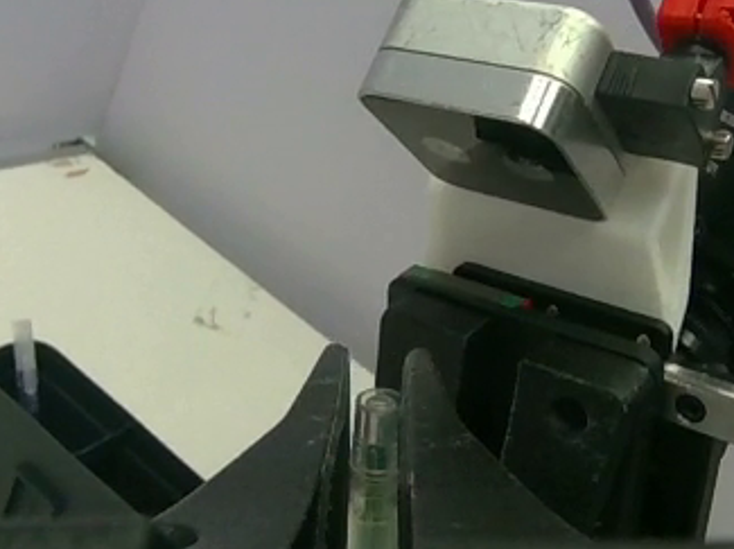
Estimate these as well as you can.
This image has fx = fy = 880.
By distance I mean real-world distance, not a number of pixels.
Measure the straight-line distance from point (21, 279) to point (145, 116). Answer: 300 mm
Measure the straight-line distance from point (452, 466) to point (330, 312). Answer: 822 mm
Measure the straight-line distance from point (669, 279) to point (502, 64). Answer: 55 mm
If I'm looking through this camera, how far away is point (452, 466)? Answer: 98 mm
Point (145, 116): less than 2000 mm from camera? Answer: yes
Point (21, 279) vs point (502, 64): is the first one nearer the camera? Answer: no
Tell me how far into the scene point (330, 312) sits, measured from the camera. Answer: 919 mm
